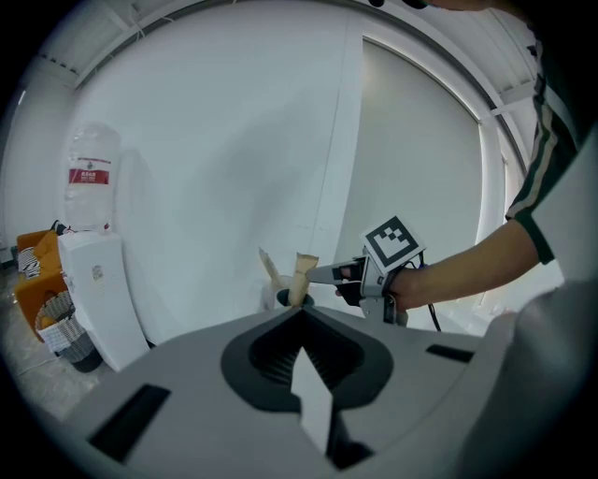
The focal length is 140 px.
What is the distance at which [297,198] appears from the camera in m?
0.462

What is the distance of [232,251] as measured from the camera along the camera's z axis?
1.555 ft

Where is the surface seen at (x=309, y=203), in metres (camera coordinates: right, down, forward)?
(0.033, -0.118, 0.466)

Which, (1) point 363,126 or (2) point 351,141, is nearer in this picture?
(2) point 351,141

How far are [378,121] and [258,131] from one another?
24.37 inches

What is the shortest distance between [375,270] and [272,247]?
1.203ft

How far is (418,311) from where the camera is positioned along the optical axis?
17.49 inches

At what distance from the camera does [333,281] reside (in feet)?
0.739

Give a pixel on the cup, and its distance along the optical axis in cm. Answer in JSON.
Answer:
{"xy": [285, 298], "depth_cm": 28.0}

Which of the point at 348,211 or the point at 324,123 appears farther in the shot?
the point at 348,211

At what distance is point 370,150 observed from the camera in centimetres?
57.4

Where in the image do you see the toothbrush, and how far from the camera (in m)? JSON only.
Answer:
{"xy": [301, 278], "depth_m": 0.273}

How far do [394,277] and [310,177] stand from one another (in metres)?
0.396

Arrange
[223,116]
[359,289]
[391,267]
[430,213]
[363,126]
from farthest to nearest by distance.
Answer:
[430,213] → [363,126] → [223,116] → [359,289] → [391,267]

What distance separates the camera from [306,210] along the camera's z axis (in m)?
0.469

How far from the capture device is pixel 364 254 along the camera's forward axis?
200mm

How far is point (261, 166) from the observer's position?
43.7cm

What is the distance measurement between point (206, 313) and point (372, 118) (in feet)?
4.039

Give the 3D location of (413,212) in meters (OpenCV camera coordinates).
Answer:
(0.618, -0.140, 0.641)
